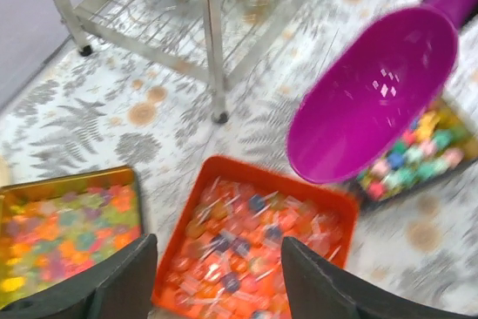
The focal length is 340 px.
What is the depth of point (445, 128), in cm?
45.4
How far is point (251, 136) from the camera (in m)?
0.481
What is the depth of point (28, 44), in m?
0.523
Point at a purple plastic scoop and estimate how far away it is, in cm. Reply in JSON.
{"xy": [372, 93], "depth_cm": 21.6}
